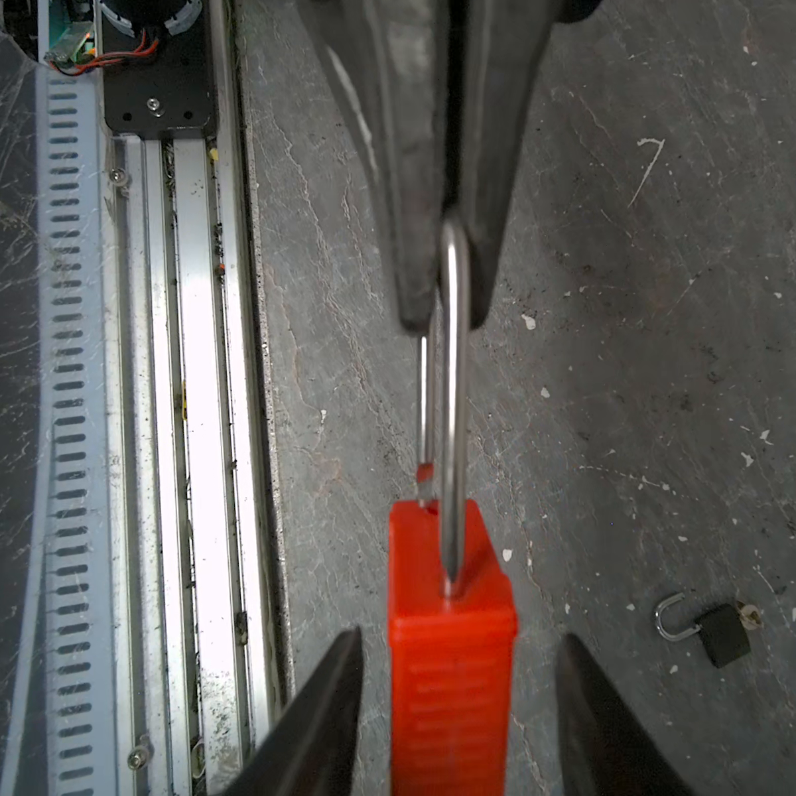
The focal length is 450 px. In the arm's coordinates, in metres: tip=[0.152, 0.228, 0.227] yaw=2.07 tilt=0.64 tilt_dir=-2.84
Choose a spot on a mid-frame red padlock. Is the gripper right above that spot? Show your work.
Mid-frame red padlock: at (454, 617)
Where the gripper would land: (453, 653)
Gap right in the image ≈ -0.004 m
Gap up in the image ≈ 0.015 m
Image right, in the arm's axes = (cos(yaw), sin(yaw)) = (cos(2.07), sin(2.07)) = (-0.479, 0.878)
Image up, in the arm's axes = (-sin(yaw), cos(yaw)) = (-0.878, -0.479)
Move = gap right * image right + gap up * image up = -0.004 * (-0.479, 0.878) + 0.015 * (-0.878, -0.479) = (-0.011, -0.011) m
Goal = tip + move = (0.152, 0.228) + (-0.011, -0.011) = (0.141, 0.217) m
Distance to move = sqrt((-0.011)^2 + (-0.011)^2) = 0.016 m
Lined up (within 0.02 m)? 0.016 < 0.02, so yes
